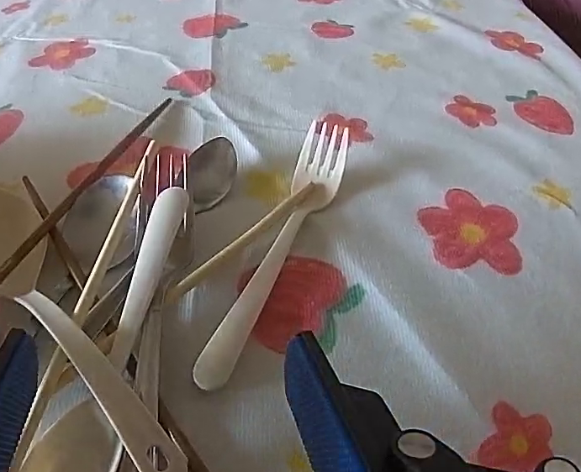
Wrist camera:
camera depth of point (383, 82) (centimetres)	34
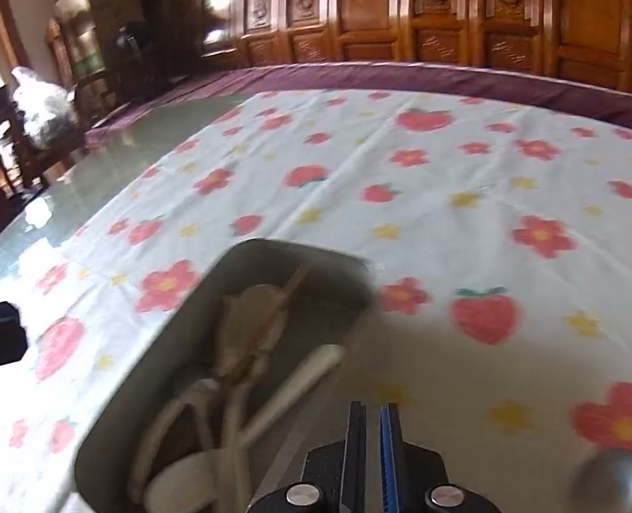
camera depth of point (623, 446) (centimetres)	16
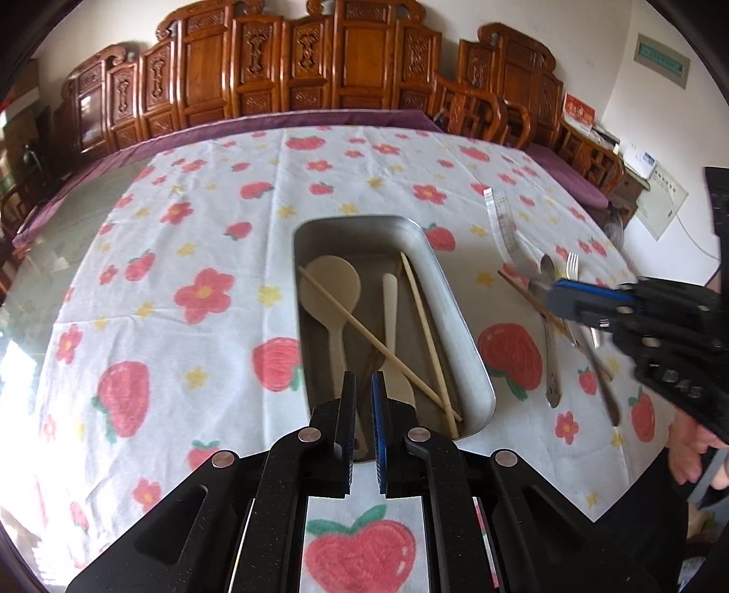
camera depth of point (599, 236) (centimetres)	44
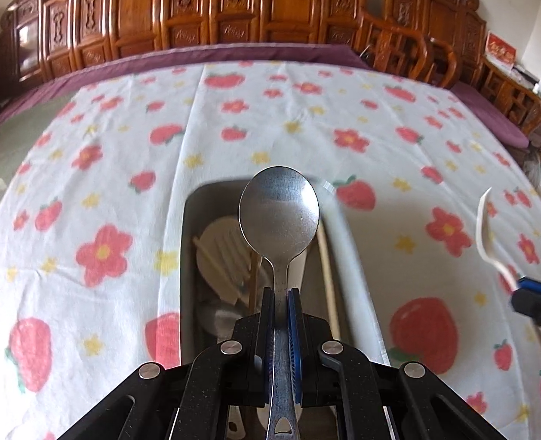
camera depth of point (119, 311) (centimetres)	19
